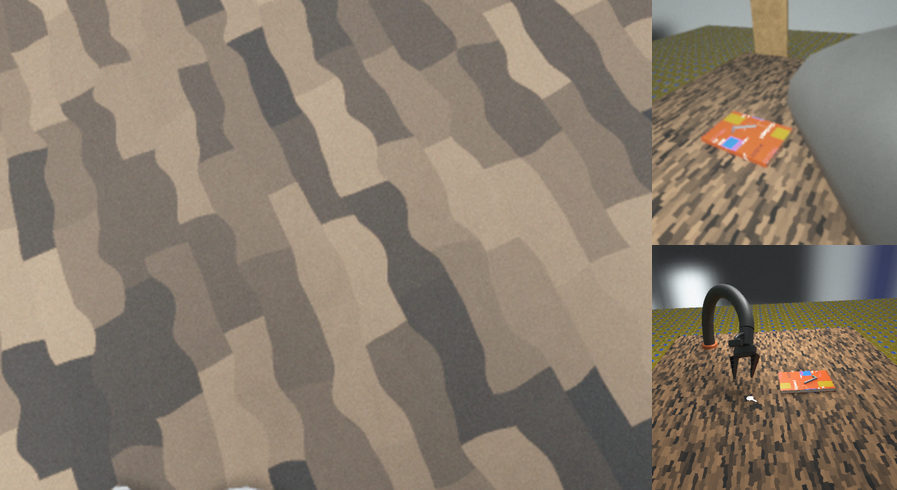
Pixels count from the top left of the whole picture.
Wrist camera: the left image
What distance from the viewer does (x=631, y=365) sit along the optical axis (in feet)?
0.668

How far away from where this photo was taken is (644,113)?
0.235 m

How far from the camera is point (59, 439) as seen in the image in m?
0.220

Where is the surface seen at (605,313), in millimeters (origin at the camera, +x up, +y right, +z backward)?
(-16, 65, -211)

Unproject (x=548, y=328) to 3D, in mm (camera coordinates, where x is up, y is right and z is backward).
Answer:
(-20, 52, -211)

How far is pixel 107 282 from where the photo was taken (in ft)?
0.787

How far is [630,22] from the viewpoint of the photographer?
0.250m

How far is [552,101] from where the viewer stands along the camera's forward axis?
0.242 metres

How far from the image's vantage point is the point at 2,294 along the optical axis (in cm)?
24.4

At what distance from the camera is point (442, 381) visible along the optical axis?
210 millimetres

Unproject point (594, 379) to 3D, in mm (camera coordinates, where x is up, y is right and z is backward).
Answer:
(-31, 61, -203)

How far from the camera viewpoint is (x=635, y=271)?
214 mm
